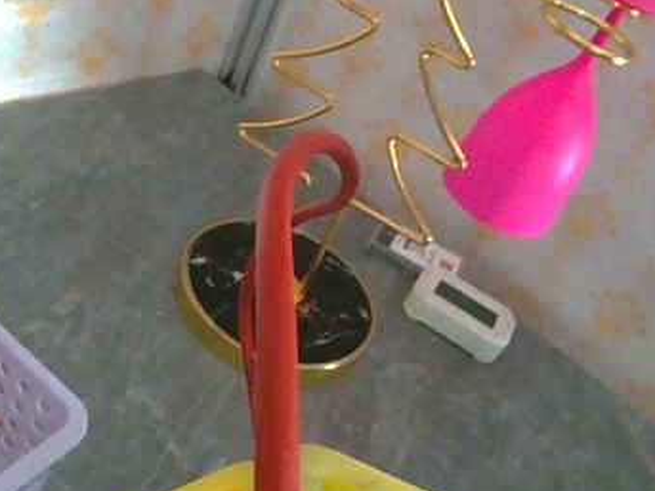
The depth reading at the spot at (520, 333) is 27.0 in.
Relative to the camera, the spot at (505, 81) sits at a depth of 27.8 in.
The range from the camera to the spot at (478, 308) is 25.4 in.
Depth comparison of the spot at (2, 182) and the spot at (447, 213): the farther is the spot at (447, 213).
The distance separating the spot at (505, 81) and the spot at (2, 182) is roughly 17.8 in.
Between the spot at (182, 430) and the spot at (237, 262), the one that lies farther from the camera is the spot at (237, 262).
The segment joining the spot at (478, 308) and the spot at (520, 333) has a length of 2.6 in.
